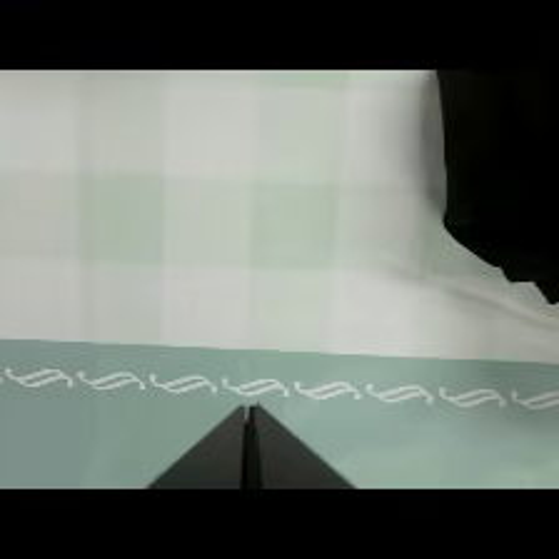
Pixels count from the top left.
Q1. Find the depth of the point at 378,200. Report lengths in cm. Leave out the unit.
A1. 27.0

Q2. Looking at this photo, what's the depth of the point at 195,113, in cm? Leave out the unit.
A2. 26.1

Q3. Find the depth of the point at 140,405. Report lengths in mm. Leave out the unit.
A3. 295

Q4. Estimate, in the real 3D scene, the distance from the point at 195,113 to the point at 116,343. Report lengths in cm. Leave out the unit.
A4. 11.8

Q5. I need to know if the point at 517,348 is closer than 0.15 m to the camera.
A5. No

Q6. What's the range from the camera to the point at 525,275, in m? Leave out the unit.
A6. 0.274

